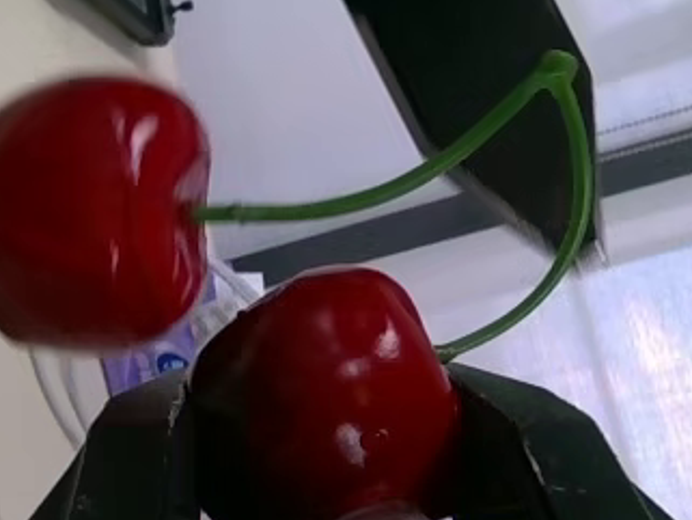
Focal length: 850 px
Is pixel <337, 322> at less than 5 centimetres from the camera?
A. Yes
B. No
B. No
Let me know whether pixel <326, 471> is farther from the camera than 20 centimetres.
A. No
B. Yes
A. No
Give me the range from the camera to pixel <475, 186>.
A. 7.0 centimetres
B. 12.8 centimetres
B. 12.8 centimetres
